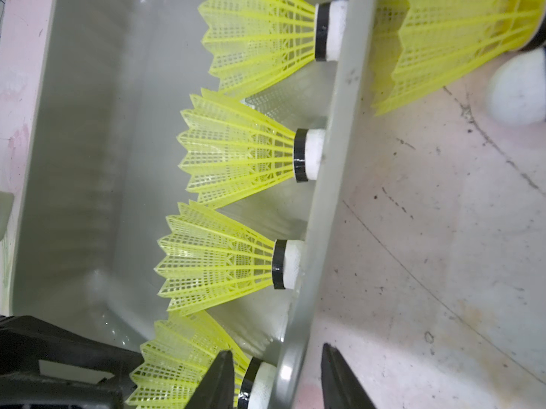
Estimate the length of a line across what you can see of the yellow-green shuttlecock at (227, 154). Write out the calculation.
Physical size ≈ 6.6 cm
Edge pixels: (178, 137), (302, 181)
Size in the image = √((302 − 178)² + (181 − 137)²) = 132 px
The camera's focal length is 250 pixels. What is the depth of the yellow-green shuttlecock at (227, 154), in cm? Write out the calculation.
Depth = focal length × physical size ÷ size in the image = 250 × 6.6 ÷ 132 = 12.5 cm
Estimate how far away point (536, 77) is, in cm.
9.0
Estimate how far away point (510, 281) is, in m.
0.109
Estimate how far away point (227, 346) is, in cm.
15.1
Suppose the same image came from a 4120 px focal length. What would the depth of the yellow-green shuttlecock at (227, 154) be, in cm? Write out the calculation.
Depth = focal length × physical size ÷ size in the image = 4120 × 6.6 ÷ 132 = 206.0 cm
